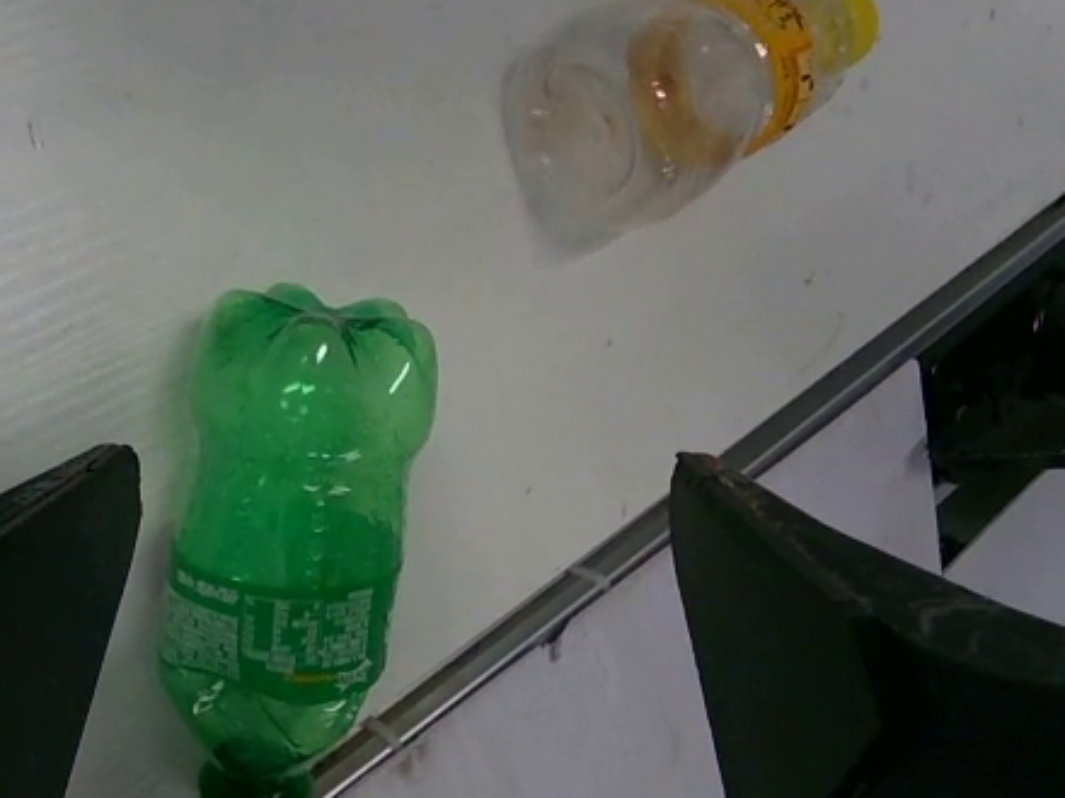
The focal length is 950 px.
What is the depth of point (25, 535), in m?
0.111
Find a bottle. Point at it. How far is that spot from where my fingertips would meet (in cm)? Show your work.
Where the fingertips would meet: at (400, 469), depth ≈ 14.9 cm
Bottle: at (315, 395), depth ≈ 22.1 cm
Forward = object depth - fingertip depth = 22.1 - 14.9 = 7.2 cm
Right of the fingertips ≈ -2.2 cm
Down from the fingertips ≈ -0.9 cm
Distance = √(forward² + right² + down²) = √(7.2² + (-2.2)² + (-0.9)²) = 7.6 cm
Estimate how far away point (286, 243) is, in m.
0.275
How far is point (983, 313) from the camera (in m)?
0.455
